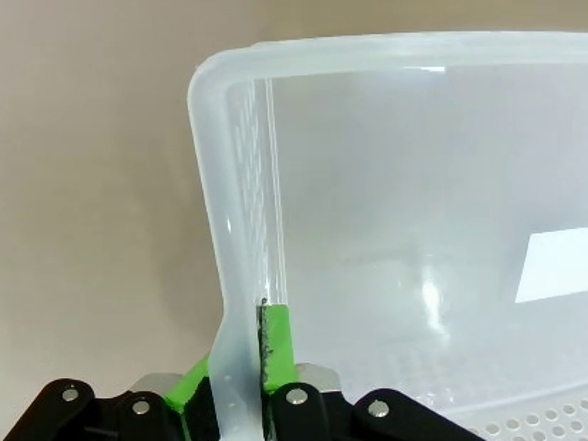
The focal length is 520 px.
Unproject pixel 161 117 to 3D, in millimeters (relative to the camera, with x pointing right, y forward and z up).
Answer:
(-50, 187, 39)

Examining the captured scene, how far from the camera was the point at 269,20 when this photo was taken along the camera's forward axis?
17.1 centimetres

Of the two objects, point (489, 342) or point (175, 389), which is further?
point (489, 342)

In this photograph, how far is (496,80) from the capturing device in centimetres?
18.0

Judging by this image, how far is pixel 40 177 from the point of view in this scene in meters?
0.20

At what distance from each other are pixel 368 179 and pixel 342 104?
0.104ft

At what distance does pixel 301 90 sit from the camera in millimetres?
181

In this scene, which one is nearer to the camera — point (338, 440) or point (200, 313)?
point (338, 440)

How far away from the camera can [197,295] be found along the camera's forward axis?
0.734 ft

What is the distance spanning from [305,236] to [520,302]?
10.9 cm

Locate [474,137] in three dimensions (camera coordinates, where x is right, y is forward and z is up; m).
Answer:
(0.071, 0.191, 0.031)

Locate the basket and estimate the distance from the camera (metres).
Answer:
(397, 51), 0.106 metres

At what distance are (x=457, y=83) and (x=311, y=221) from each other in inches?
3.09

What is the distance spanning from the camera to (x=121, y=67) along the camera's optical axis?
17.8cm

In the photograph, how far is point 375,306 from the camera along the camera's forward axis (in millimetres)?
226

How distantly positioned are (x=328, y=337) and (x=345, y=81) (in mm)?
116

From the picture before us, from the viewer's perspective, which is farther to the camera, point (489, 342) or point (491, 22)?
point (489, 342)

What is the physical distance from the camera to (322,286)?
221mm
